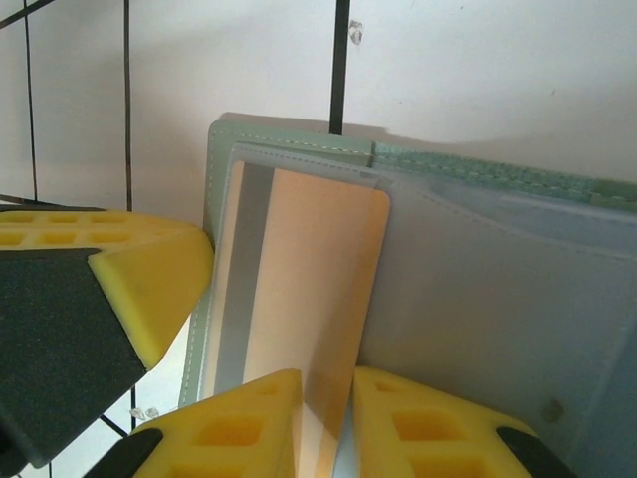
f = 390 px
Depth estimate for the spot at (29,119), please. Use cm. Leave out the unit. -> 21.4
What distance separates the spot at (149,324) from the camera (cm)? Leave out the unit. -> 10.1
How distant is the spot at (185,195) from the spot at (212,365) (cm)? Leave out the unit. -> 5.8
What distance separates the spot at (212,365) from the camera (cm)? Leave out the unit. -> 12.5
